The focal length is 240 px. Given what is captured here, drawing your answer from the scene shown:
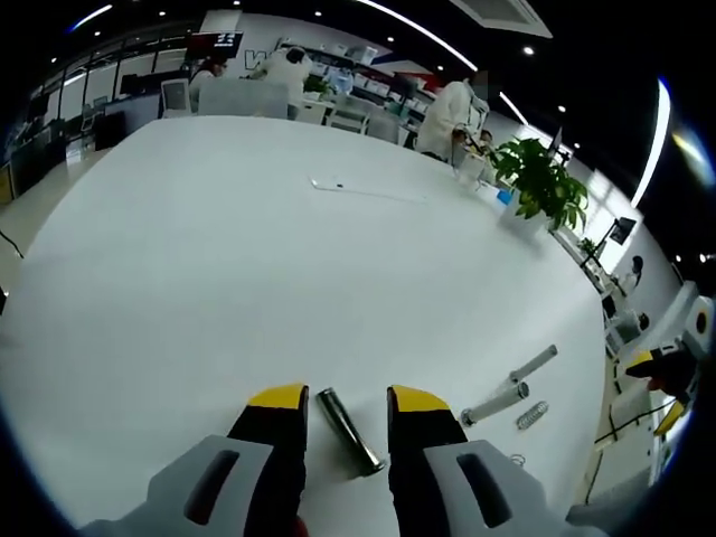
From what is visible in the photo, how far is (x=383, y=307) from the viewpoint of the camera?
208 millimetres

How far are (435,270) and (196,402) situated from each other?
278mm

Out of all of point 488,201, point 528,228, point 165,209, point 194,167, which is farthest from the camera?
point 488,201

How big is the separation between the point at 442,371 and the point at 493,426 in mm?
75

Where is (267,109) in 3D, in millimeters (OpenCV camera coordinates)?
(-391, -793, 839)

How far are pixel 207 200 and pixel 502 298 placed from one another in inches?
16.55

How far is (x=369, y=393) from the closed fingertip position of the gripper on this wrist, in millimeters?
37

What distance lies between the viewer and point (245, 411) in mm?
77

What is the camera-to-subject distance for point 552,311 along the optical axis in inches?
13.82

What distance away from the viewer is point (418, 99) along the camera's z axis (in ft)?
13.876

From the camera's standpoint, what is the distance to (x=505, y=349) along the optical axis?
223 mm

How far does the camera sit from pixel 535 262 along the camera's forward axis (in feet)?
1.731

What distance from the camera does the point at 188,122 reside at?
1.552 ft

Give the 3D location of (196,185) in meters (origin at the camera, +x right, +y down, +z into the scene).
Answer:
(-0.209, -0.126, 0.248)

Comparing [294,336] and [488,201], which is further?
[488,201]

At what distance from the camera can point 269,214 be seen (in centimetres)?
25.0

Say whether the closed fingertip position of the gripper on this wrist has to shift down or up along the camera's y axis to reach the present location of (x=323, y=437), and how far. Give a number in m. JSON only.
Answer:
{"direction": "down", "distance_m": 0.034}

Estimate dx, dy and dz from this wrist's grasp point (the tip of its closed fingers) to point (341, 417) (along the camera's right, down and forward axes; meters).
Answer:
(-0.009, 0.020, 0.002)

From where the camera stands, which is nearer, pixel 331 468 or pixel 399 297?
pixel 331 468

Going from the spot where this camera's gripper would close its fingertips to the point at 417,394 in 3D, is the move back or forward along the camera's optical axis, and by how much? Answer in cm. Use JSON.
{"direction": "back", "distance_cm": 2.2}

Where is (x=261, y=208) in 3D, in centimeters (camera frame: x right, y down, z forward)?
(-10.6, -8.3, 25.3)

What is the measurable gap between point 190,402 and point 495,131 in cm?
686.1

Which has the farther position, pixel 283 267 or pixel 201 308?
pixel 283 267

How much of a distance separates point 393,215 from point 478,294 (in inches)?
6.86

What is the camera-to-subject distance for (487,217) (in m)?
0.606

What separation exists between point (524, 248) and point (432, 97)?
578.5cm

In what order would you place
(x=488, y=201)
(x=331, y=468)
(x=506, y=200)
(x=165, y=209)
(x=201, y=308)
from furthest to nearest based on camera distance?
(x=506, y=200) > (x=488, y=201) > (x=165, y=209) > (x=201, y=308) > (x=331, y=468)
